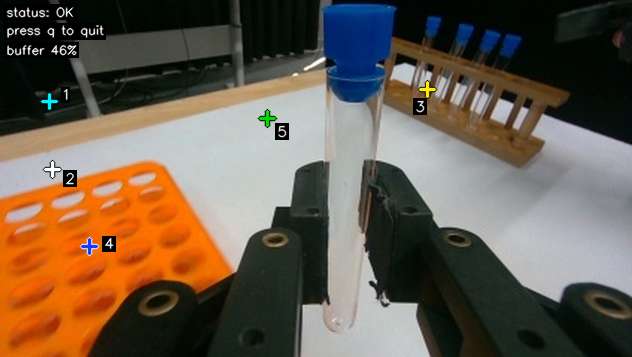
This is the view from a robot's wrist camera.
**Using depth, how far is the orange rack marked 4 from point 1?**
2038 mm

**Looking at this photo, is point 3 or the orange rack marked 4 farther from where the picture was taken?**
point 3

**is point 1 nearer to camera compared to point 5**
no

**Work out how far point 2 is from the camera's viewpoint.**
303 mm

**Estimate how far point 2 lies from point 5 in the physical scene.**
230 mm

